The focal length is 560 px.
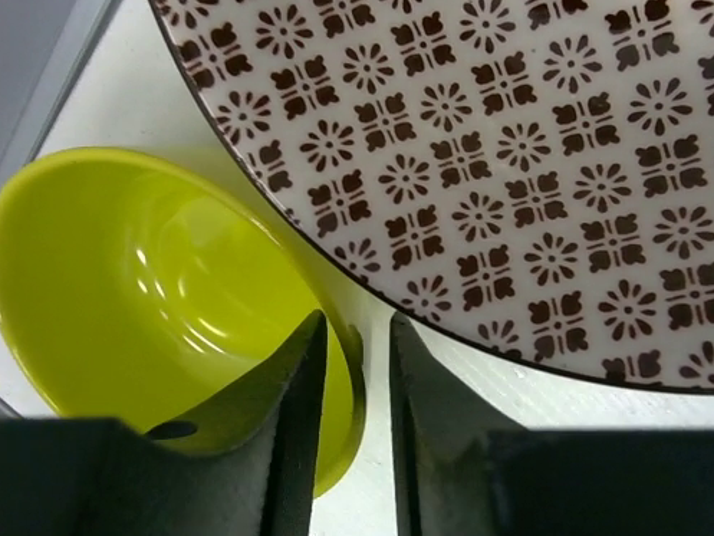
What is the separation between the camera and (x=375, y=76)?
90 millimetres

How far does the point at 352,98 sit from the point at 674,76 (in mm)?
53

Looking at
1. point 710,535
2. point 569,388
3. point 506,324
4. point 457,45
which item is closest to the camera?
point 710,535

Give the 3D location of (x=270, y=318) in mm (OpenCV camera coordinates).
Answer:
(-29, 17, 194)

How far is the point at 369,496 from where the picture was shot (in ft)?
0.722

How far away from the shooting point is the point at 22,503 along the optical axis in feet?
0.105

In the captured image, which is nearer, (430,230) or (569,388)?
(430,230)

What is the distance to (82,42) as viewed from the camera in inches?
6.86

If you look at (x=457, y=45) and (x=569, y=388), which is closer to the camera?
(x=457, y=45)

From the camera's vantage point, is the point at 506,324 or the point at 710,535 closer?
the point at 710,535

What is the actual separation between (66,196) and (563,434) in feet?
0.523

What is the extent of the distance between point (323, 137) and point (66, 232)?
0.395 ft

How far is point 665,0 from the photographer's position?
3.41 inches

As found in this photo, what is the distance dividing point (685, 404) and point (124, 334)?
180 millimetres

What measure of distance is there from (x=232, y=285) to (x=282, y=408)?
0.112 metres

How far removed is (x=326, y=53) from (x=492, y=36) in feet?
0.104

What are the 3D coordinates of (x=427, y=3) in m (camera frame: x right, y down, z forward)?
(0.012, -0.045, 0.095)

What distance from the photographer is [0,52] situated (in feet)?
0.601

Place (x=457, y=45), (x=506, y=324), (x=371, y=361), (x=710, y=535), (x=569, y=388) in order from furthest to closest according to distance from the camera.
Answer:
(x=371, y=361)
(x=569, y=388)
(x=457, y=45)
(x=506, y=324)
(x=710, y=535)

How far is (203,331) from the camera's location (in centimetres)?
20.3

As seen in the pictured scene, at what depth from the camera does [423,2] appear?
0.094 m

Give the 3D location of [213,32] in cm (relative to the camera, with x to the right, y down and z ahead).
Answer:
(-1.9, -3.2, 7.5)

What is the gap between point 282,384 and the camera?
3.84 inches
